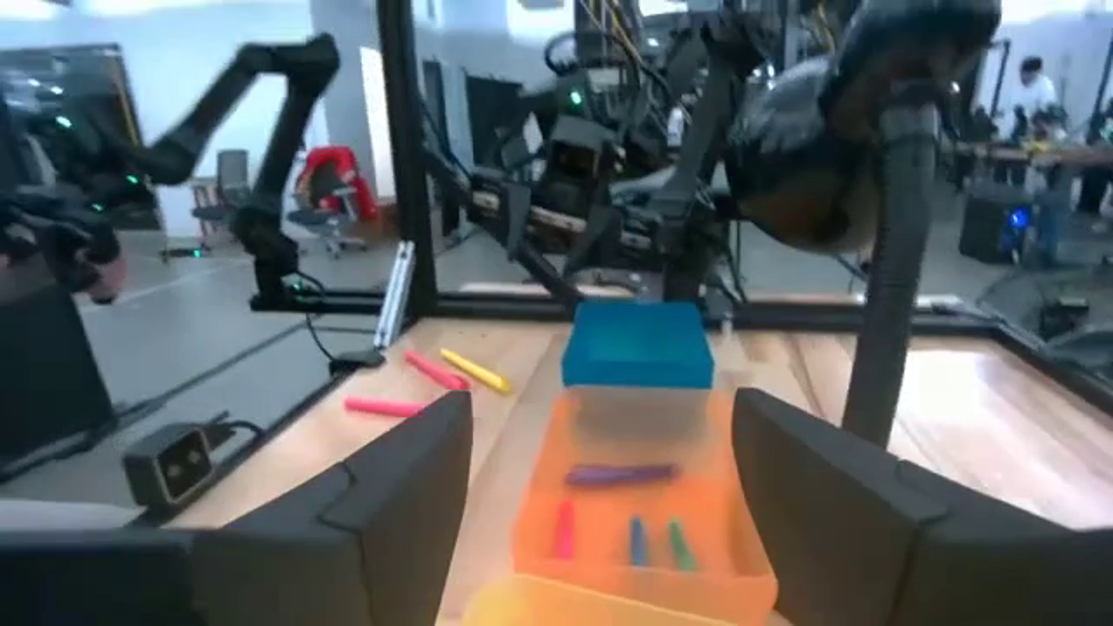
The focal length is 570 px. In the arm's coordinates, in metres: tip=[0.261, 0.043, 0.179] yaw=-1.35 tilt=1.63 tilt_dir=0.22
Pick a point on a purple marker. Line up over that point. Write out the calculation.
Purple marker: at (619, 470)
Spot straight below the gripper: below the picture
Gap right in the picture ~ 0.037 m
Gap up in the picture ~ 0.273 m
Picture right, in the arm's axes = (cos(yaw), sin(yaw)) = (cos(-1.35), sin(-1.35)) = (0.219, -0.976)
Picture up, in the arm's axes = (-sin(yaw), cos(yaw)) = (0.976, 0.219)
Move = gap right * picture right + gap up * picture up = 0.037 * (0.219, -0.976) + 0.273 * (0.976, 0.219) = (0.275, 0.024) m
Target = tip + move = (0.261, 0.043) + (0.275, 0.024) = (0.536, 0.067) m
Distance to move = sqrt(0.275**2 + 0.024**2) = 0.276 m
Already lined up (within 0.02 m)? 0.276 >= 0.02, so no
